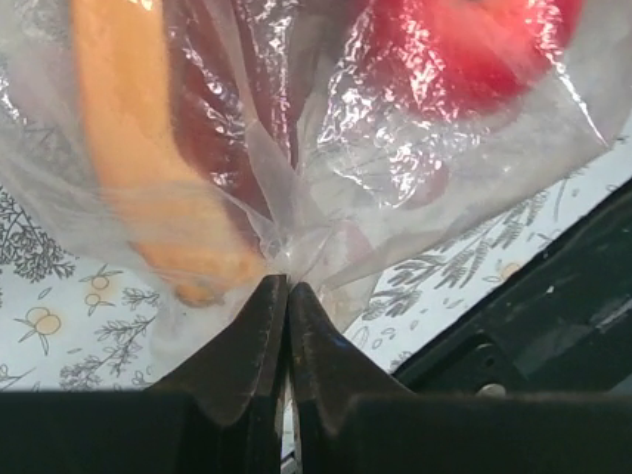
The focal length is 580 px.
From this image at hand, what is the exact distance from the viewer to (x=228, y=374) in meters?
0.08

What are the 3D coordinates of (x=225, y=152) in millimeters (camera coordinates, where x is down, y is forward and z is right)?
(-24, 161, -25)

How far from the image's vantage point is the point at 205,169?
0.16 m

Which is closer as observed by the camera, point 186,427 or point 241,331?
point 186,427

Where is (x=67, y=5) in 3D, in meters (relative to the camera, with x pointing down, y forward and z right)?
(-0.066, 0.160, -0.071)

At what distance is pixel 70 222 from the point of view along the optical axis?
0.21 m

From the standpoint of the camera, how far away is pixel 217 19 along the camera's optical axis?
0.506ft

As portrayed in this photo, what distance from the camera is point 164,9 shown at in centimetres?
15.1

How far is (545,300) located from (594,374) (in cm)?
7.5

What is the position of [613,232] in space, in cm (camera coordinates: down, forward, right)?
(-0.3, 31.5, 15.9)

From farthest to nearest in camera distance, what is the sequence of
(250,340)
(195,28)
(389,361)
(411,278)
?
(389,361), (411,278), (195,28), (250,340)

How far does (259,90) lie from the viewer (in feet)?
0.52

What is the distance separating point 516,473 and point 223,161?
0.457ft

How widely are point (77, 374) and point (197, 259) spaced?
128mm

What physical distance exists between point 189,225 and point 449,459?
0.15 meters

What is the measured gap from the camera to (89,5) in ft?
0.49

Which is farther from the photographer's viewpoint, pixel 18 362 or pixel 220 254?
pixel 18 362

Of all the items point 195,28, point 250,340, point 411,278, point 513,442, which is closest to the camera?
point 513,442

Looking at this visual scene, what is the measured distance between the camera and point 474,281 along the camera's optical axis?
0.30 metres

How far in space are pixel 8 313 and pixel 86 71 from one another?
5.26 inches

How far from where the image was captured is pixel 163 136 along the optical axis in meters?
0.16

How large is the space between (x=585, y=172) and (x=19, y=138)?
0.823ft

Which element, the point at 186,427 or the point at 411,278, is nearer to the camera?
the point at 186,427
